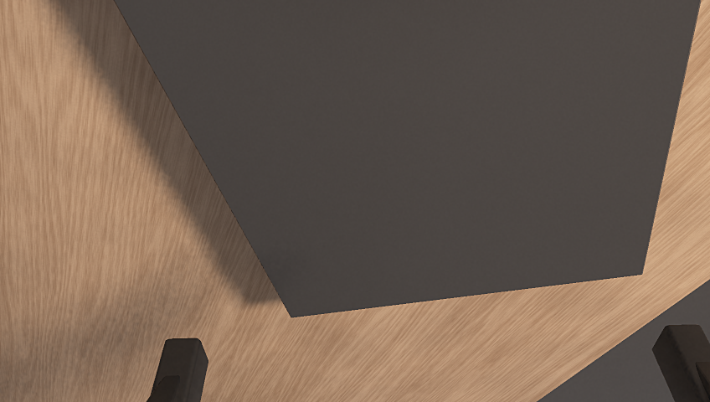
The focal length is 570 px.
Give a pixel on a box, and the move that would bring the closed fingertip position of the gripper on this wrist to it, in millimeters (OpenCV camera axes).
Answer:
(427,136), offset (10, -56, 79)

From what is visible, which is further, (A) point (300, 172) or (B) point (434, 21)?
(A) point (300, 172)

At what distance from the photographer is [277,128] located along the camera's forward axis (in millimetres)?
208

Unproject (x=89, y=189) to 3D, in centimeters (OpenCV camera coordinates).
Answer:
(-12.6, -0.5, 27.1)

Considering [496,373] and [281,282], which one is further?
[496,373]

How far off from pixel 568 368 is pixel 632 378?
191.3 centimetres

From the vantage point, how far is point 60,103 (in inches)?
9.26

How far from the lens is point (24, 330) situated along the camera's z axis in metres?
0.361

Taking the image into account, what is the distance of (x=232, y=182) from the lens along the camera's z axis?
0.747 feet

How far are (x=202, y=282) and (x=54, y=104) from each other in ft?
0.422

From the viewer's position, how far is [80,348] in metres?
0.377

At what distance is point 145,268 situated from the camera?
314mm

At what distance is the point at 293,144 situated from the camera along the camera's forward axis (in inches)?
8.40

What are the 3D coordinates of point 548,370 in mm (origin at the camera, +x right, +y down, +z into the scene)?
(134, 117, 394)

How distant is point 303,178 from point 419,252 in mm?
67

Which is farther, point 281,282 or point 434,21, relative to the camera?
point 281,282

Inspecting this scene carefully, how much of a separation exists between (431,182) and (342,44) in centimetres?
7.0

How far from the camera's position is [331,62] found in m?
0.188
